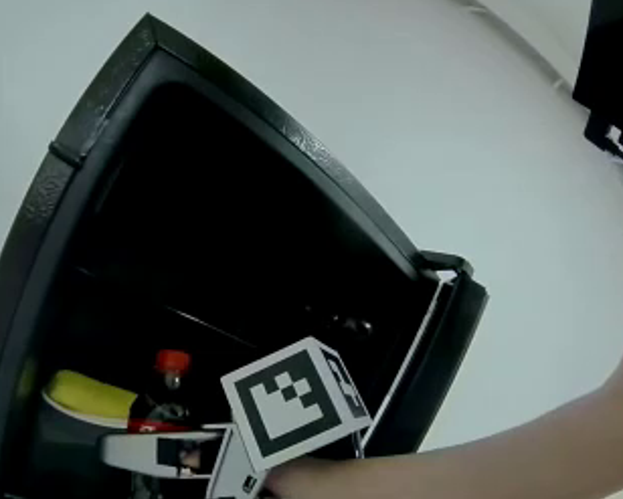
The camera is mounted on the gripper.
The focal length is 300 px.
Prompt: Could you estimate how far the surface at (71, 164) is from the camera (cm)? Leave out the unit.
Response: 14.6

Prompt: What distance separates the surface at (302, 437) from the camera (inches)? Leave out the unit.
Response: 5.8

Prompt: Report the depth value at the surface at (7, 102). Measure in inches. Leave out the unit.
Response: 14.8

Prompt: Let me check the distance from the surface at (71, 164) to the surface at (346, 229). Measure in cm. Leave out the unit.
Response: 22.5

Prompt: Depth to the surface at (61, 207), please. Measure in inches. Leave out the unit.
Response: 5.6

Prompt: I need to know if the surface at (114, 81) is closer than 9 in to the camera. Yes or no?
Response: yes

